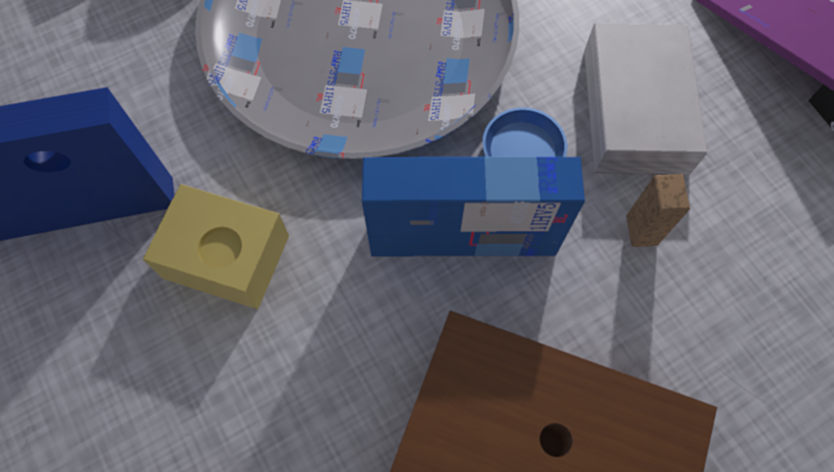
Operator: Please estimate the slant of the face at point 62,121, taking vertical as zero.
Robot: 90 deg
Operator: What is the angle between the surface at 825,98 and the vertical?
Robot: 0 deg
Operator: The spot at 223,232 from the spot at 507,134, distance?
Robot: 190 mm
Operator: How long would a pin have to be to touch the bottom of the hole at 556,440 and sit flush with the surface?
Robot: 24 mm
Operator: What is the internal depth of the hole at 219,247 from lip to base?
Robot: 5 mm
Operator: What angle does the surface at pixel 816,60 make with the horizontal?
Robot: 20 deg
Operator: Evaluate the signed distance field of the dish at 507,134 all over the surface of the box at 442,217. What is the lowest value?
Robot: 20 mm
